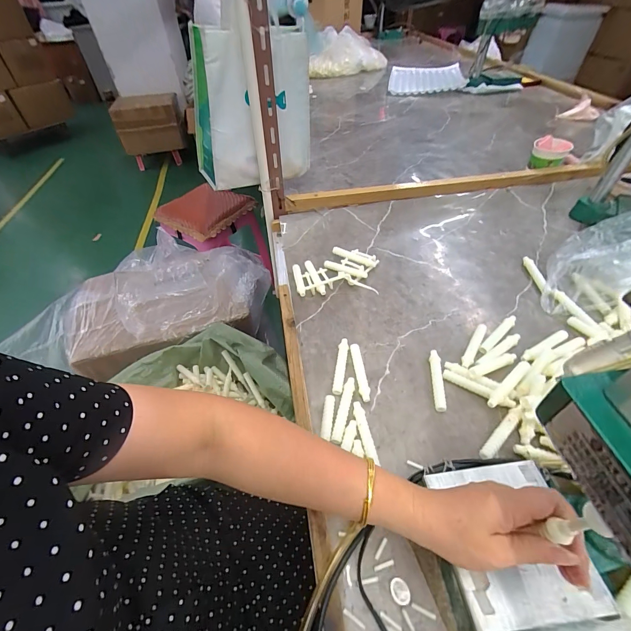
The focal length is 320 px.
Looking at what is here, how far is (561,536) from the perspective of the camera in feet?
0.828

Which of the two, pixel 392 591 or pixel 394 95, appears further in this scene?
pixel 394 95

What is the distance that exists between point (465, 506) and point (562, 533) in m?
0.063

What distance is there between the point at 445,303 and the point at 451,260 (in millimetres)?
128

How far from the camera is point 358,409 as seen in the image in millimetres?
443

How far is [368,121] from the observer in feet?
3.753

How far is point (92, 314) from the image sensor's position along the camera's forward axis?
87.5 cm

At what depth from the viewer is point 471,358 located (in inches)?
19.60

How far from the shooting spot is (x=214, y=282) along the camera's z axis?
89.5cm

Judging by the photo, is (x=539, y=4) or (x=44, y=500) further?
(x=539, y=4)

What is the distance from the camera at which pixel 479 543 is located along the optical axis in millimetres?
262

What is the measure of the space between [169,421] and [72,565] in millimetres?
115

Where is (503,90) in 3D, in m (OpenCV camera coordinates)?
(0.726, -0.874, 1.246)

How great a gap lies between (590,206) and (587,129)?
1.773 feet

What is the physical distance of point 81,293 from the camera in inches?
35.41

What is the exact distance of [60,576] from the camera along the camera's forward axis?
15.3 cm

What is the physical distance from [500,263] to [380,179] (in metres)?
0.383

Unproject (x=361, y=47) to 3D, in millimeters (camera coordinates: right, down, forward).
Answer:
(235, -1384, 1616)

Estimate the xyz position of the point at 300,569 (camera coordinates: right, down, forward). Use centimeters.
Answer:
(-2.0, 31.8, 41.6)

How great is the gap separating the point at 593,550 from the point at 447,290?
38.7 cm

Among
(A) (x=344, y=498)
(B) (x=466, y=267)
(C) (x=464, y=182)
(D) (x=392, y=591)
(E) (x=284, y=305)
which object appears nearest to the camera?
(A) (x=344, y=498)

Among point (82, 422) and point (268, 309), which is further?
point (268, 309)

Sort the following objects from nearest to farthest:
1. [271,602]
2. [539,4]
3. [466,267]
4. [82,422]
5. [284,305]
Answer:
1. [82,422]
2. [271,602]
3. [284,305]
4. [466,267]
5. [539,4]
